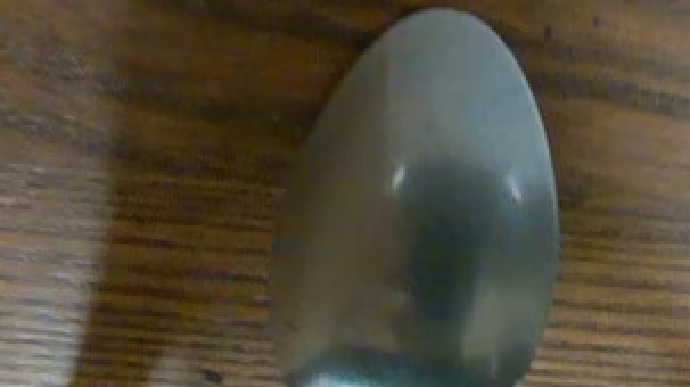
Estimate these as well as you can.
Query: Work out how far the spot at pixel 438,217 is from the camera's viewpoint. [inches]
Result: 2.7 inches
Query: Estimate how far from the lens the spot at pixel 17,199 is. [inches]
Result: 3.4 inches
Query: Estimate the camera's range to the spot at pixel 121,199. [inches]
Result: 3.3 inches
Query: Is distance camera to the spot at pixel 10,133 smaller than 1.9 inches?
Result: Nope
